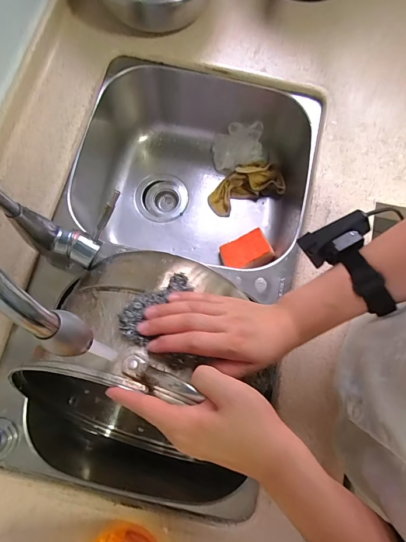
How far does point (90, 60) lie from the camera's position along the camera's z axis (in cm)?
58.5

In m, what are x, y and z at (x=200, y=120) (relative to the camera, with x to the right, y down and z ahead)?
(-0.006, -0.342, 0.759)

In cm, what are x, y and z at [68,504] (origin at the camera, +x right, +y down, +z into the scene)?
(-16.6, 28.9, 41.2)

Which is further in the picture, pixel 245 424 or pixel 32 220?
pixel 32 220

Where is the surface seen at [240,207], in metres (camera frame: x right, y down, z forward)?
(0.079, -0.136, 0.713)

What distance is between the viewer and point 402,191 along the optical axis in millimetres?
528

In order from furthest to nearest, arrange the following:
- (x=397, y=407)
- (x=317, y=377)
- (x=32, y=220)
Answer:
(x=317, y=377) > (x=32, y=220) > (x=397, y=407)

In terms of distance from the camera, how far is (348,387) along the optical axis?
32.4 cm

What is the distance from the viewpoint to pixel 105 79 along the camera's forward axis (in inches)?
23.09

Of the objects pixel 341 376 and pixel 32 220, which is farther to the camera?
pixel 32 220

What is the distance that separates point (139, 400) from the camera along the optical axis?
10.88 inches

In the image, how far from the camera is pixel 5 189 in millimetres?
521

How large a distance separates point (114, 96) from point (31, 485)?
63.9cm

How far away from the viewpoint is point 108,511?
1.354 feet

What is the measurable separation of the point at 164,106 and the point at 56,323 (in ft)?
2.200

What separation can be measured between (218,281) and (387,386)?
0.235 metres

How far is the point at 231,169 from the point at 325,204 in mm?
268

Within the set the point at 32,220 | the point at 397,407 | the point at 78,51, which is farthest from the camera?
the point at 78,51

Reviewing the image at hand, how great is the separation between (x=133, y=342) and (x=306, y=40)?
663 mm

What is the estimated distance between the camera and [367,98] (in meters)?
0.575

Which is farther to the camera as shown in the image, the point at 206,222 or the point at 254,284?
the point at 206,222

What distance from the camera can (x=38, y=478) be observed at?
0.427 m

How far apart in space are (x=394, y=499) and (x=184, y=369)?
0.190 meters
